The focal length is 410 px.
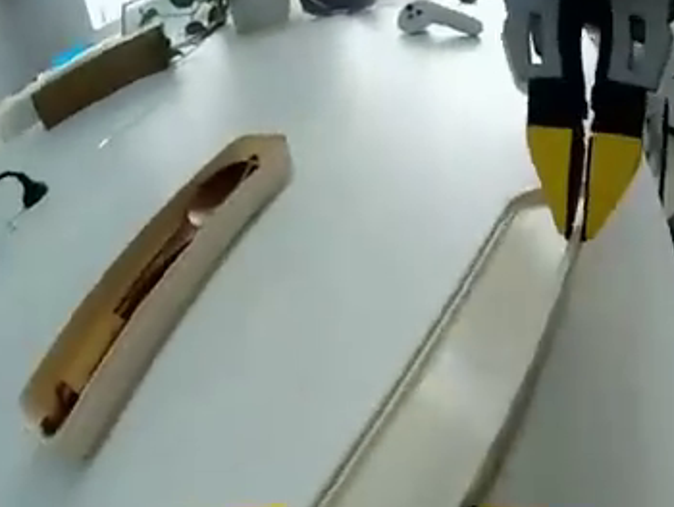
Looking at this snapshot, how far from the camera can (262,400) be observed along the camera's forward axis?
0.533ft

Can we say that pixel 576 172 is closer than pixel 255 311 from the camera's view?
Yes

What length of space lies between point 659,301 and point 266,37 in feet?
2.49

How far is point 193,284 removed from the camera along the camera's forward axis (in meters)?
0.21

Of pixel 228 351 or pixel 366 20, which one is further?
pixel 366 20

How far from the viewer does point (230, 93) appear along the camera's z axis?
1.517 feet

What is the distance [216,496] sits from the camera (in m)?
0.13

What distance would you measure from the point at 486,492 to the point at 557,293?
0.10m

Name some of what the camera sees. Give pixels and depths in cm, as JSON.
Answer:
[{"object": "white table", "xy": [336, 145], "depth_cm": 30.9}, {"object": "long pale case lid", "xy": [440, 434], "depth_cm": 13.6}, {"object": "wooden cutlery case", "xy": [137, 330], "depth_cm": 18.2}, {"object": "white controller", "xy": [440, 18], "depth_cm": 52.7}]

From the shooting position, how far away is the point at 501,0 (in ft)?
2.70

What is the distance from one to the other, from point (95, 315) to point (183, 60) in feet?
2.27

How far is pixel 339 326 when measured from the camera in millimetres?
183

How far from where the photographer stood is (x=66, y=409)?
163mm

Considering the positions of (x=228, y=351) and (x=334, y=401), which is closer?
(x=334, y=401)

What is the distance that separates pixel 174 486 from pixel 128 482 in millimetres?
26

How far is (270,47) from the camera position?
623mm

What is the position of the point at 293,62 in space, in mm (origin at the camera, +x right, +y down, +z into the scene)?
(-66, -262, 516)

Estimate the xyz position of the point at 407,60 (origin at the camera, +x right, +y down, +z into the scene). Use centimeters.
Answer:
(7.6, -23.8, 45.6)
